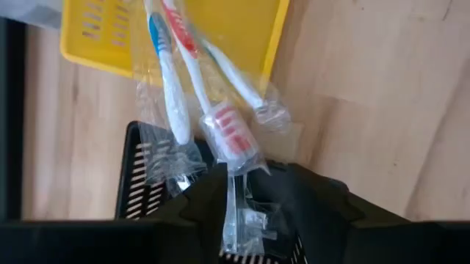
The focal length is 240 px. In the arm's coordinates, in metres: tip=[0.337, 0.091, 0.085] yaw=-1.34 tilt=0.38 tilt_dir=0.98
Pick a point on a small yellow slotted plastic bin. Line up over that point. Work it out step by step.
Small yellow slotted plastic bin: at (248, 19)
Spot straight below the gripper: (278, 148)
Offset right in the picture ~ -0.024 m
Offset up in the picture ~ 0.103 m
Picture right, in the arm's axes = (cos(yaw), sin(yaw)) = (cos(-1.34), sin(-1.34)) = (0.229, -0.973)
Picture up, in the arm's axes = (-sin(yaw), cos(yaw)) = (0.973, 0.229)
Move = offset right * picture right + offset up * picture up = -0.024 * (0.229, -0.973) + 0.103 * (0.973, 0.229) = (0.095, 0.047) m
Goal = tip + move = (0.337, 0.091) + (0.095, 0.047) = (0.432, 0.138) m
Length of the move = sqrt(0.095**2 + 0.047**2) = 0.106 m
Lined up before moving (within 0.02 m)? 0.106 >= 0.02, so no
